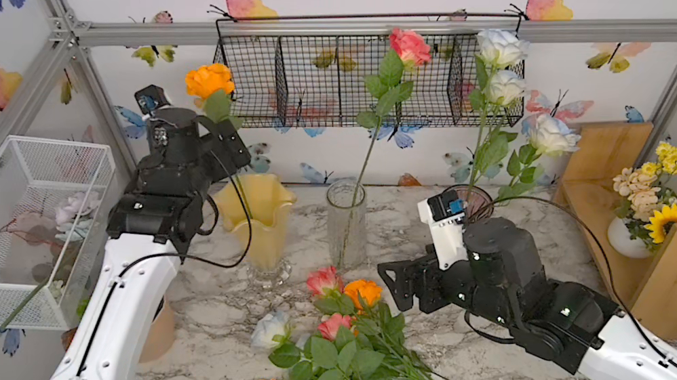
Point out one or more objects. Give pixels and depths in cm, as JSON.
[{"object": "pink rose pile top", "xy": [323, 278], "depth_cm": 98.3}, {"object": "wooden corner shelf", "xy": [648, 290], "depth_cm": 85.9}, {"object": "sunflower bouquet in white vase", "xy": [640, 195], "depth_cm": 88.5}, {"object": "clear ribbed glass vase", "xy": [345, 200], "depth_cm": 98.2}]
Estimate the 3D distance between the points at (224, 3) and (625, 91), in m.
0.82
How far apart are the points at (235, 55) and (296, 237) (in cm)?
39.7
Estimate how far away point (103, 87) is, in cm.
106.0
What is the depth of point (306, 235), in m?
1.14
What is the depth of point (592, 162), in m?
1.10
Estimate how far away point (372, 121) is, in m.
0.88
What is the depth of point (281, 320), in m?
0.91
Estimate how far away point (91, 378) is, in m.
0.43
